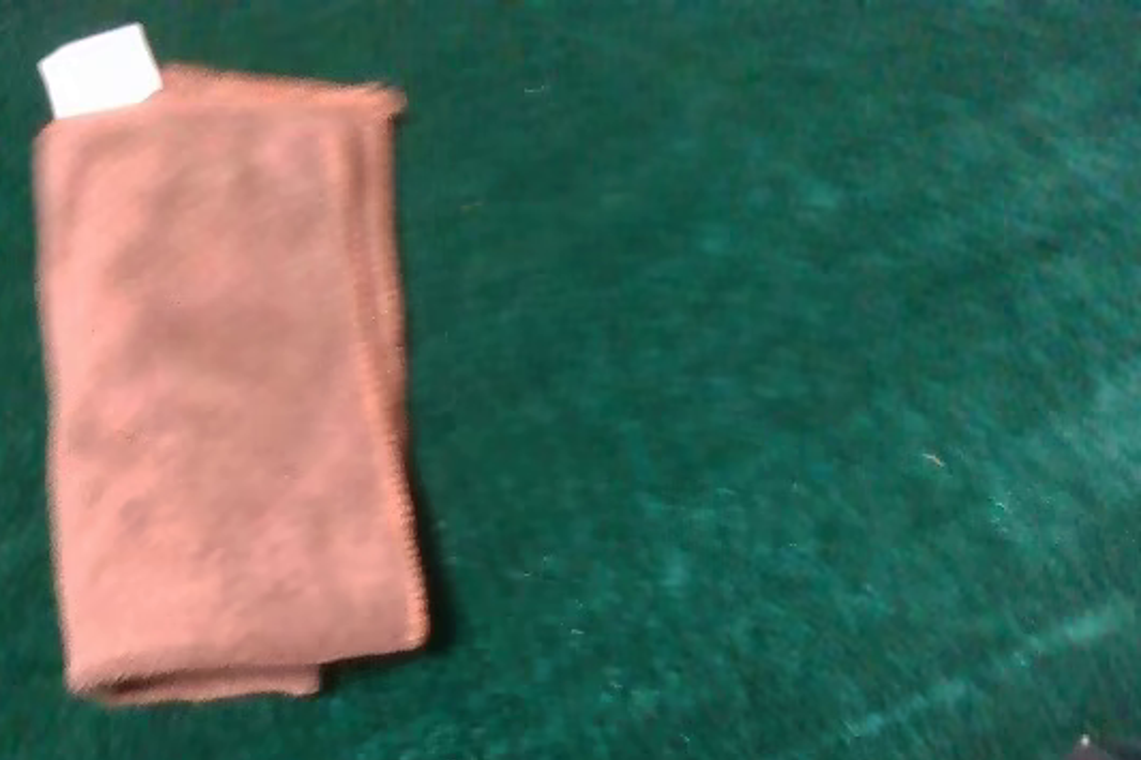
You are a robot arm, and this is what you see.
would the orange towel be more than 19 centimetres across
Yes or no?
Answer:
No.
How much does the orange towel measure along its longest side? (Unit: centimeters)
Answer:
My estimate is 17.6 centimetres.
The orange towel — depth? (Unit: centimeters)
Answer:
35.4 centimetres from the camera.
